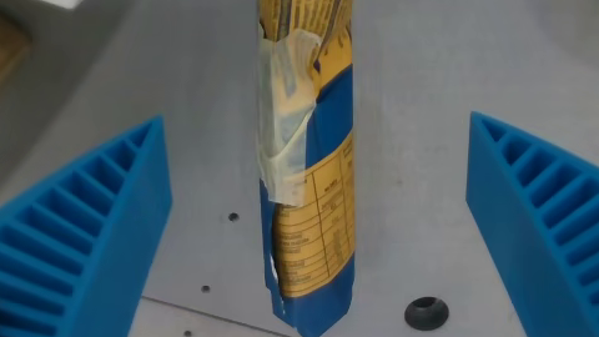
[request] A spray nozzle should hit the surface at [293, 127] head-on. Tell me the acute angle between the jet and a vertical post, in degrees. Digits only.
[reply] 20
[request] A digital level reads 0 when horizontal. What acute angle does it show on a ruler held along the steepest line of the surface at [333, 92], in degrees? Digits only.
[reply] 60
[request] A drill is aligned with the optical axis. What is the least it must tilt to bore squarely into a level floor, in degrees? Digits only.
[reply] 30
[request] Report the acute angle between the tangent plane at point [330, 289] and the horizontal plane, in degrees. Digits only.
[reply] 42
